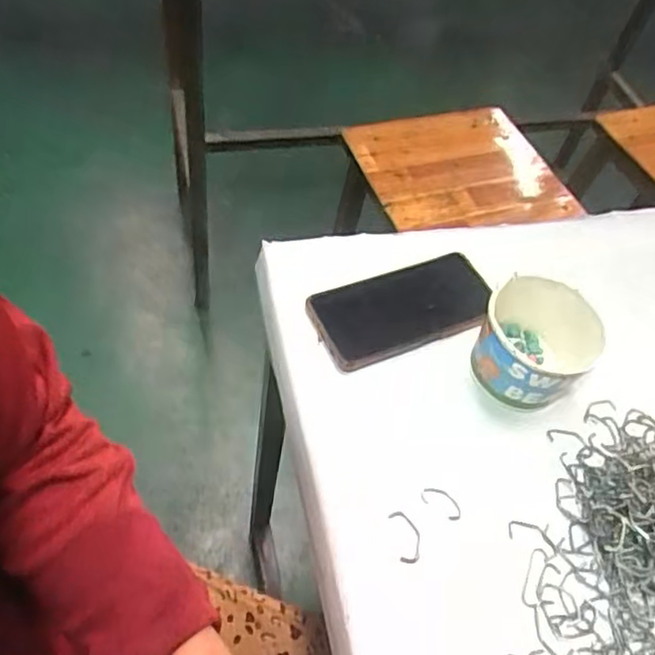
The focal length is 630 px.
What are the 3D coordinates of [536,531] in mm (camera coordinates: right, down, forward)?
(152, 149, 460)

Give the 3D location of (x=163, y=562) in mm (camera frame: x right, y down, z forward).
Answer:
(-79, 114, 305)

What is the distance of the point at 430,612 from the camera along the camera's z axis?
418 mm

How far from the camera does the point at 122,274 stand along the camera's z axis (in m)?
1.580

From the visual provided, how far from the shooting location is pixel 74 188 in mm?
1616

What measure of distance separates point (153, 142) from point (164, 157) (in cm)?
4.7

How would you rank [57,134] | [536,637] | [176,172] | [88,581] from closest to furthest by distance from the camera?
1. [88,581]
2. [536,637]
3. [176,172]
4. [57,134]

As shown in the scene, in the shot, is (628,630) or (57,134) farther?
(57,134)

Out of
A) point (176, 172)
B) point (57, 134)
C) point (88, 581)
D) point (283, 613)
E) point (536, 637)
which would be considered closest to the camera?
point (88, 581)

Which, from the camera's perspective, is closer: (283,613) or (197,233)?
(283,613)

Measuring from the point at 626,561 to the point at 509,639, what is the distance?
0.103 metres

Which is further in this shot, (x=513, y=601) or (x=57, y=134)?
(x=57, y=134)

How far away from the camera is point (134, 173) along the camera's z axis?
1522 millimetres

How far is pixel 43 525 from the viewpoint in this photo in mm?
306

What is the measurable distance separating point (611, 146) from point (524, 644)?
0.873m

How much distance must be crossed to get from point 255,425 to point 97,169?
755 mm

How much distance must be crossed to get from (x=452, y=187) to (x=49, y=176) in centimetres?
116.7

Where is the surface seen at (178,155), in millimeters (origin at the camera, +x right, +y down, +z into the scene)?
(-335, -386, 1418)

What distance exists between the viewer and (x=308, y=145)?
1375 millimetres

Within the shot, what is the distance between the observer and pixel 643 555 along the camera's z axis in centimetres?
44.1

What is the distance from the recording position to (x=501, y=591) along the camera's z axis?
43.3 cm

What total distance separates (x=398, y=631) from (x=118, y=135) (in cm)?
141.6

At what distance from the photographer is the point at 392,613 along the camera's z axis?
416mm
